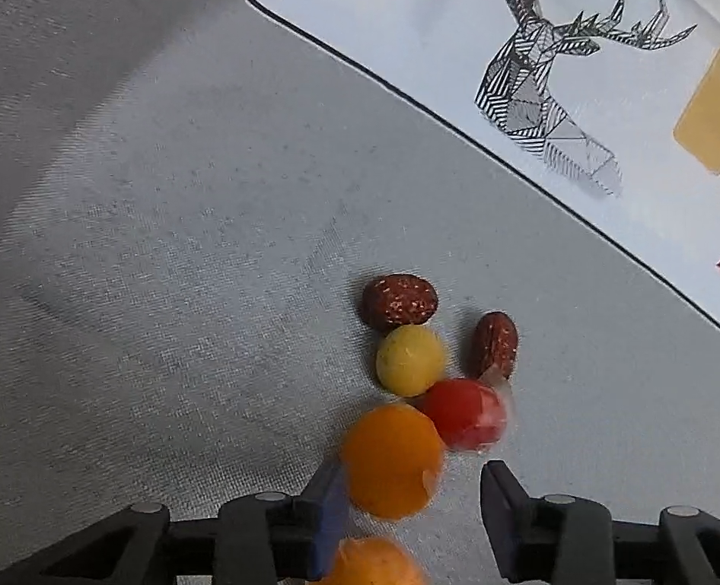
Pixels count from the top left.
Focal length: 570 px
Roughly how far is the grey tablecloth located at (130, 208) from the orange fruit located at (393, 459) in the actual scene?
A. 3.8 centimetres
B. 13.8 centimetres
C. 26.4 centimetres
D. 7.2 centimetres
B
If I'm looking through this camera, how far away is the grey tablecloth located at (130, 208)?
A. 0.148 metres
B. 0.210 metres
B
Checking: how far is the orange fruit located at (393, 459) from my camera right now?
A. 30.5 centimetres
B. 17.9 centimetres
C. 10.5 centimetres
B
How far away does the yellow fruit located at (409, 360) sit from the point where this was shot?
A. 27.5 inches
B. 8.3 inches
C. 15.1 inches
B
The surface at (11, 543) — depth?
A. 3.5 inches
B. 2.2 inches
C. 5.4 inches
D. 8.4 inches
C
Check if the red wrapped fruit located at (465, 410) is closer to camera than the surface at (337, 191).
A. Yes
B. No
A
